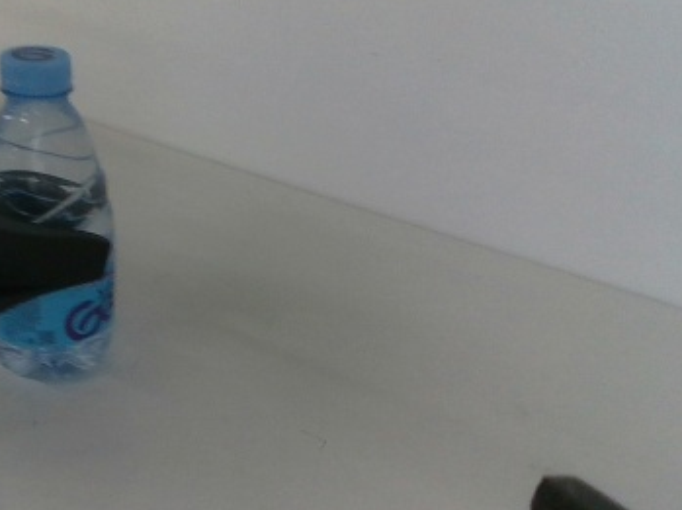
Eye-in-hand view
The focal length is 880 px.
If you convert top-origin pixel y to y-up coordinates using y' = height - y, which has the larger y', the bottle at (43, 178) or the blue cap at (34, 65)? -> the blue cap
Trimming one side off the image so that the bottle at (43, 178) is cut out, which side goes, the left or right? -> left
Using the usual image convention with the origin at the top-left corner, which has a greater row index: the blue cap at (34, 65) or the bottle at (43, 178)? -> the bottle
